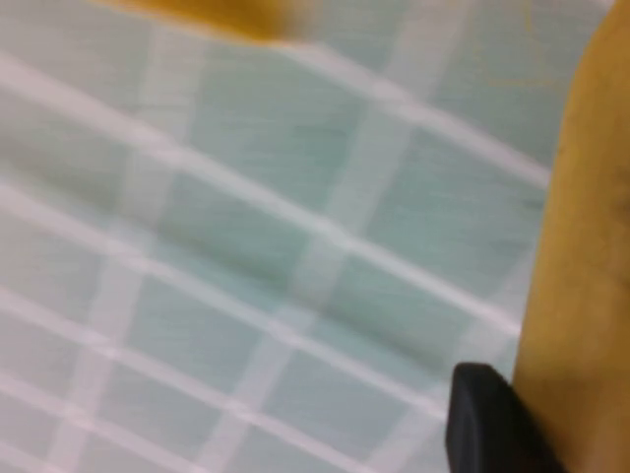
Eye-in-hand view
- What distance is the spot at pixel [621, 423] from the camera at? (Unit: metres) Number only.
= 0.087
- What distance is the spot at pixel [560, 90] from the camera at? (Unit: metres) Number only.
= 0.130
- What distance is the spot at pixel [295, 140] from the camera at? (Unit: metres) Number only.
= 0.147
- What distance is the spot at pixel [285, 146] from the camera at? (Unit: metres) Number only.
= 0.148
